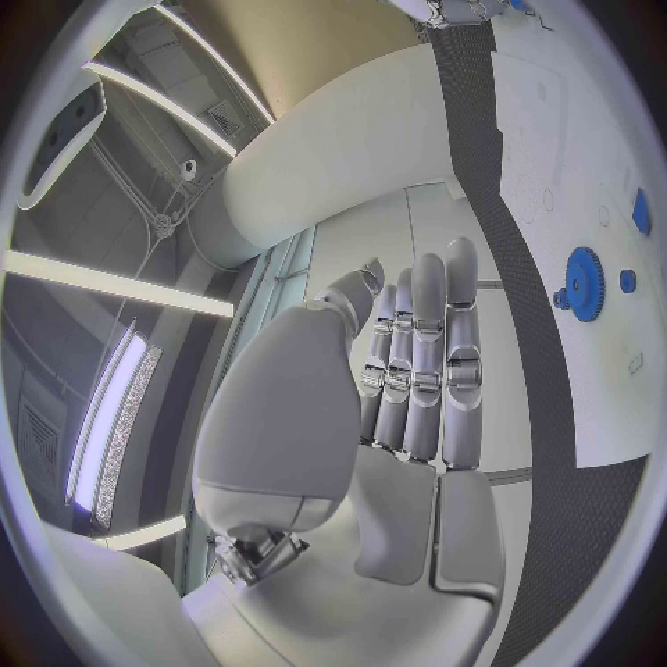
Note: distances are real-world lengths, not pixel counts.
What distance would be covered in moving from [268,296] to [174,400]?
119.8cm

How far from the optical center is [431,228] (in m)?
1.267

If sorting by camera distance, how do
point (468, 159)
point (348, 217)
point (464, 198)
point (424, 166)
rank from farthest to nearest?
point (348, 217)
point (464, 198)
point (424, 166)
point (468, 159)

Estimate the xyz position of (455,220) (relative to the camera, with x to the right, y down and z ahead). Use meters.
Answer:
(0.934, -0.727, 1.197)

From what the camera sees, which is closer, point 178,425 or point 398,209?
point 178,425

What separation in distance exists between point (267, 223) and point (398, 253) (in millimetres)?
1065

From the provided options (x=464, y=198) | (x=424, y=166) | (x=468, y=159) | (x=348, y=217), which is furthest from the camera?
(x=348, y=217)

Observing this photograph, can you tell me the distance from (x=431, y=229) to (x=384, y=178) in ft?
1.632

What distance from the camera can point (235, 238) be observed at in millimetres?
1481

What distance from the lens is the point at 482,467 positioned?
0.665m

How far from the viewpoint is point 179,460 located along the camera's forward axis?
1.028 metres

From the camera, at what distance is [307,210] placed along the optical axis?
4.329ft

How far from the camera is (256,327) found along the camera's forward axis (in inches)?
65.57

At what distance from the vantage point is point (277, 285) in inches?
75.44

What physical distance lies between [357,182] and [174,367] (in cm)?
186.5

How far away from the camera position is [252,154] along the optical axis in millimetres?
1093

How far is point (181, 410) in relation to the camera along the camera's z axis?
1179 millimetres

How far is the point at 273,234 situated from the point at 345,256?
650 mm

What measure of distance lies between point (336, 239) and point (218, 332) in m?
1.267

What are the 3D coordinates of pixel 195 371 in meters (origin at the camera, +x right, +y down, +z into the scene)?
(-1.225, 0.253, 1.345)

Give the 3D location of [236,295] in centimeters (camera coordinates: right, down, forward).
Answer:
(-96.6, -31.2, 165.3)

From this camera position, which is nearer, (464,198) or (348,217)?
(464,198)

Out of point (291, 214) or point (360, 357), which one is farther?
point (291, 214)
